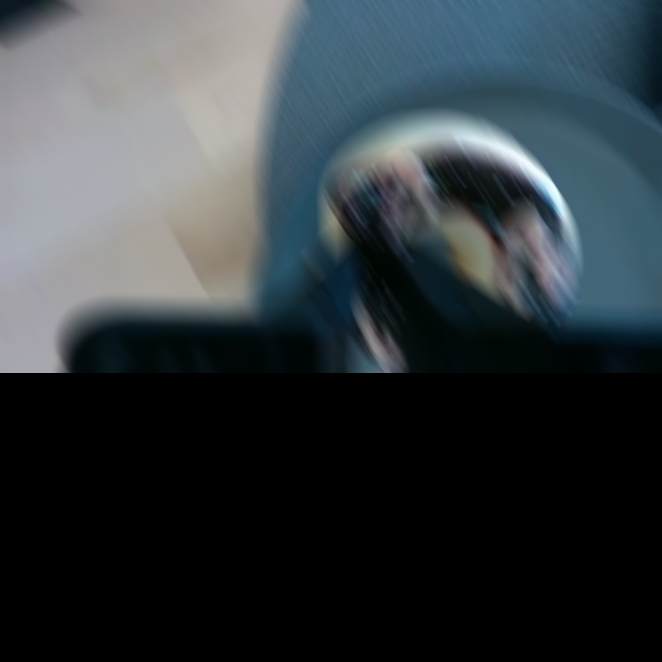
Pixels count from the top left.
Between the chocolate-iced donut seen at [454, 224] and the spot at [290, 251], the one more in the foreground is the chocolate-iced donut seen at [454, 224].
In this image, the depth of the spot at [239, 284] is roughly 14.3 cm.
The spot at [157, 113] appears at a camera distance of 14.3 cm.
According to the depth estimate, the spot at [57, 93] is 14.2 cm from the camera.
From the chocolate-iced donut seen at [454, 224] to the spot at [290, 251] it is 6.0 cm.
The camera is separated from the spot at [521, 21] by 15.1 cm.
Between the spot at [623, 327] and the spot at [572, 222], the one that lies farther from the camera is the spot at [572, 222].
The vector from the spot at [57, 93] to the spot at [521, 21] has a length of 20.7 cm.
